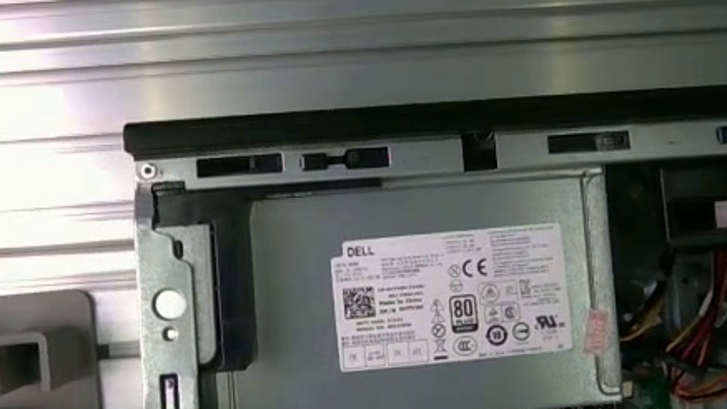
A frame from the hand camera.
Camera distance of the grey holder block seen at (47, 358)? Report lengths in meters. No need to be exact.
0.32

Whats the length of the white sticker seen at (450, 296)
Report lengths in meters. No need to be exact.
0.08

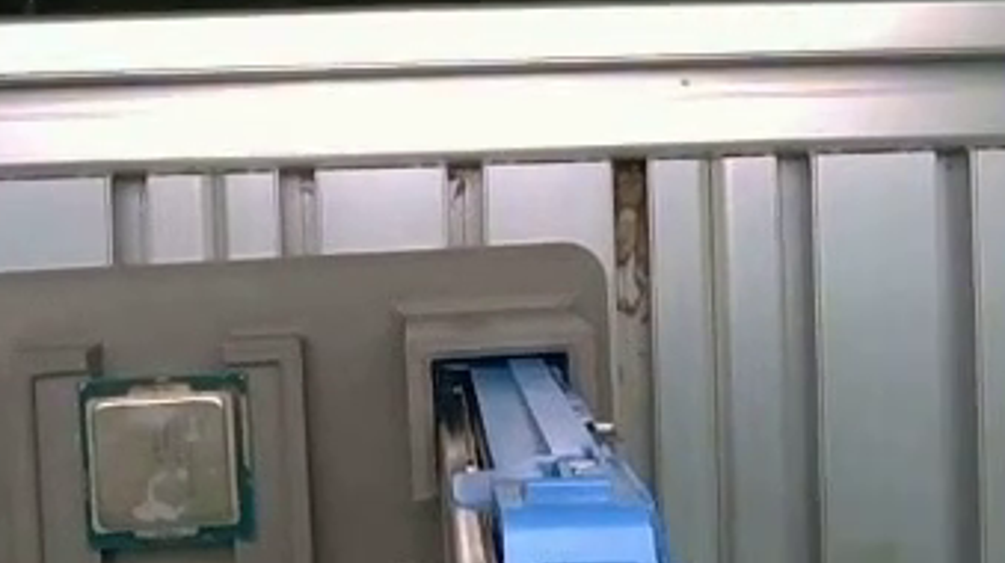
Camera distance of the processor chip? Report lengths in meters. No need to be exact.
0.26

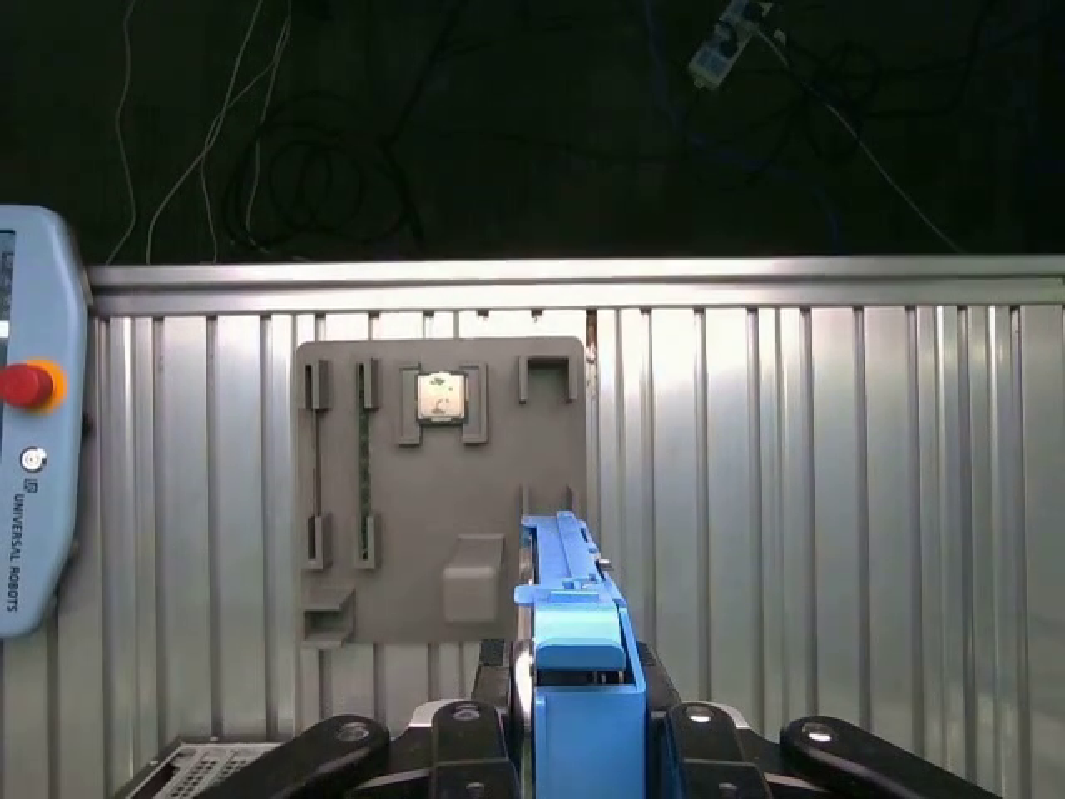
Camera distance of the red button? Report lengths in meters. No need to be exact.
0.42

